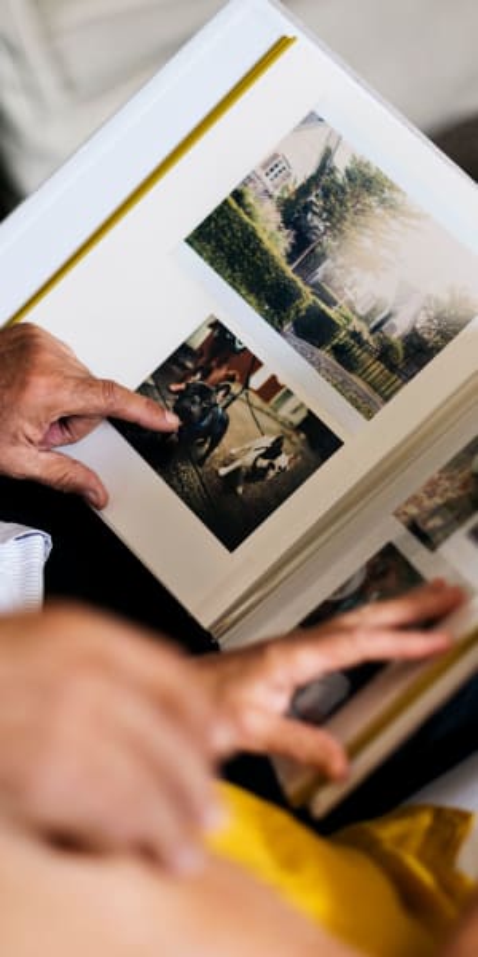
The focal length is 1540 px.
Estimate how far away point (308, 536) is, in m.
0.978
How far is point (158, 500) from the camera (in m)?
1.015
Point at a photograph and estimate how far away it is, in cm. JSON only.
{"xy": [230, 434], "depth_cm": 100.9}
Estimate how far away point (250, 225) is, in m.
1.013
